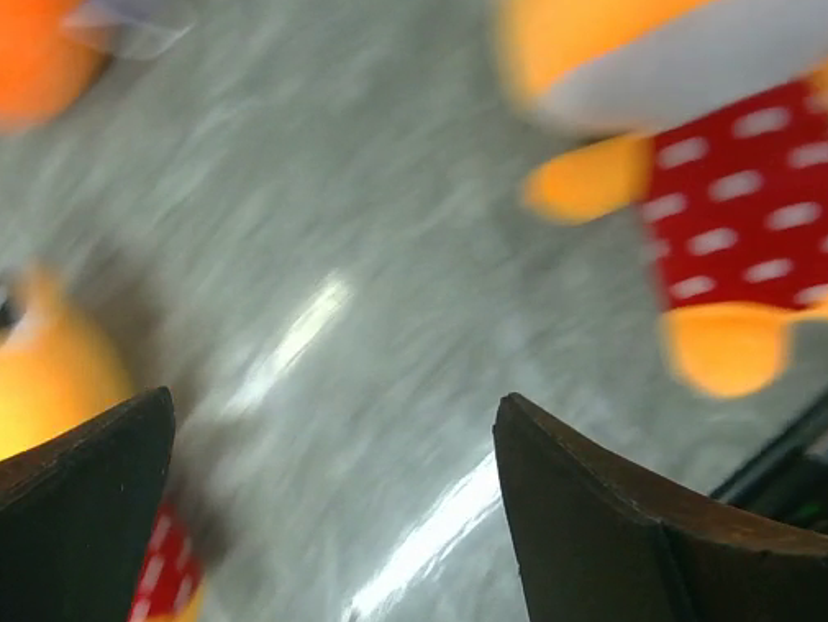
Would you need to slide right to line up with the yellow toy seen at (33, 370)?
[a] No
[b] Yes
[a] No
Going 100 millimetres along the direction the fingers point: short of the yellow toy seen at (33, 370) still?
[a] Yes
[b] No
[b] No
